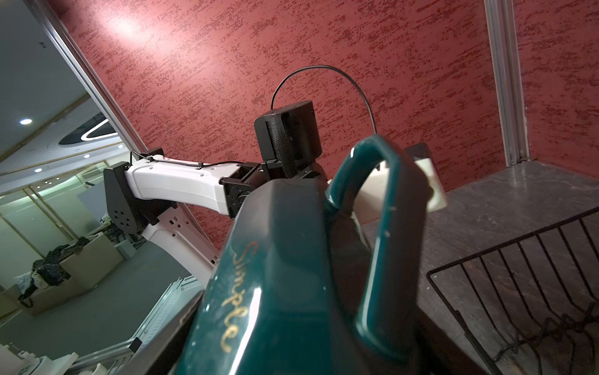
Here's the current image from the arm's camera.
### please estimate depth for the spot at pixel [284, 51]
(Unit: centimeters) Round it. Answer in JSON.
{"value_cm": 56}

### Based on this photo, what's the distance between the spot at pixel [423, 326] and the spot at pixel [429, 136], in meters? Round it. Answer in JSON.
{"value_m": 0.67}

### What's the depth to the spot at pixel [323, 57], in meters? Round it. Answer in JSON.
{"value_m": 0.56}

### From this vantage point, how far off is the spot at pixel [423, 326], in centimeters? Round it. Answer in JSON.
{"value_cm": 7}

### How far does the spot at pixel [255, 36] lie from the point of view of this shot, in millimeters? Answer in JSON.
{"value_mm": 555}

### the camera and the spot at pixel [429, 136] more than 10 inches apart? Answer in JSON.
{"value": true}

